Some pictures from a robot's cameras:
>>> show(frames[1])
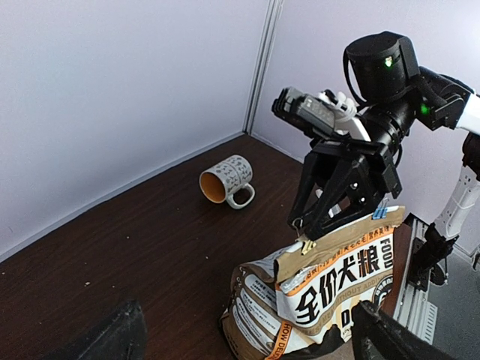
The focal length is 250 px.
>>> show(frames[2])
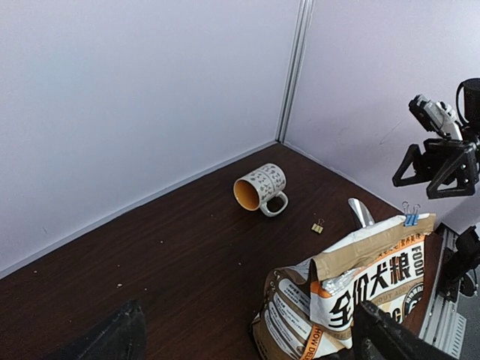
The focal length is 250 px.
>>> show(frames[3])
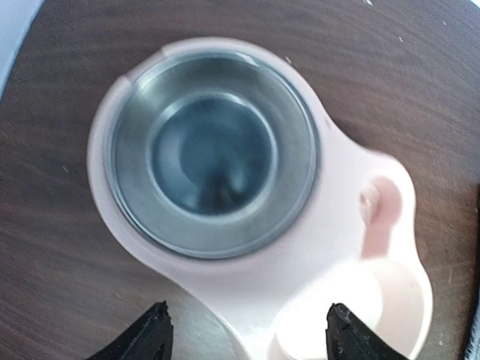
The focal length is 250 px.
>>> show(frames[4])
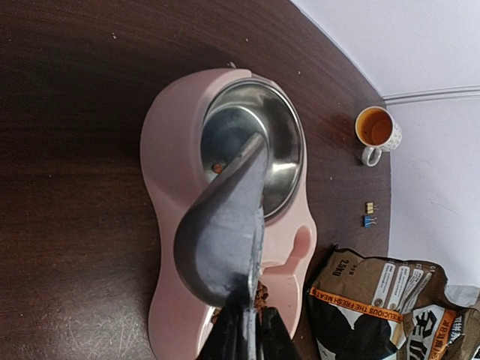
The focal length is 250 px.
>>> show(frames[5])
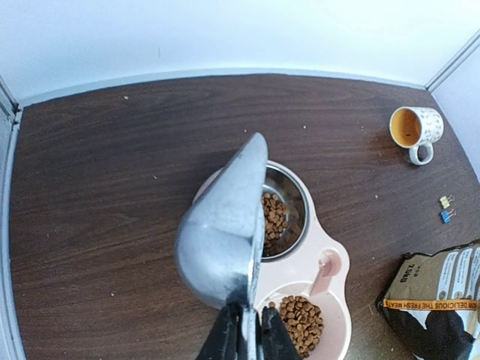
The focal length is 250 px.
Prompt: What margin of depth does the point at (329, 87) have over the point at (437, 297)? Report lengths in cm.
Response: around 25.3 cm

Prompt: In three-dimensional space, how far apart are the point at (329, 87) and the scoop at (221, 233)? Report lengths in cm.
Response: around 50.1 cm

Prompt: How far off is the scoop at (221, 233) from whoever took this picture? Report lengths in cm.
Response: around 9.5 cm

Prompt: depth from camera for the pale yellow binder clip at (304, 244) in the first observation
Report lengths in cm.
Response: around 23.6 cm

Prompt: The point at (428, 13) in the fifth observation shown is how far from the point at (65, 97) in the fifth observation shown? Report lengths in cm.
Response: around 79.3 cm

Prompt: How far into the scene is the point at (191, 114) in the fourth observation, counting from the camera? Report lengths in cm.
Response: around 15.4 cm

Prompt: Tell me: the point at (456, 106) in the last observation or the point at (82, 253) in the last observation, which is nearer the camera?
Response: the point at (82, 253) in the last observation

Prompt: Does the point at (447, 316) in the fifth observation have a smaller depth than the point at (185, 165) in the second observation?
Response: yes

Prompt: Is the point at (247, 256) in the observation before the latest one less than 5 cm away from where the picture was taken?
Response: no

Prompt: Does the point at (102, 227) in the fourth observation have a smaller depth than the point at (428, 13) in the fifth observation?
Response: yes

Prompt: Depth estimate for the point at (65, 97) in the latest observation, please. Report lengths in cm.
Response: around 34.0 cm

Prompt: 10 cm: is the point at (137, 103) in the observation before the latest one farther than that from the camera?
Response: yes

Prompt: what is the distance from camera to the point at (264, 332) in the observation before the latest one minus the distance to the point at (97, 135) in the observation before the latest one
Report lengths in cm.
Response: around -8.1 cm

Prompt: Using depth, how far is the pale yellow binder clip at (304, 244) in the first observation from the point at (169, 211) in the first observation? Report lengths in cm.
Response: around 42.2 cm

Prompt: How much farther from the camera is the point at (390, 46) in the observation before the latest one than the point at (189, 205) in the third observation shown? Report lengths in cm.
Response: 32.2 cm

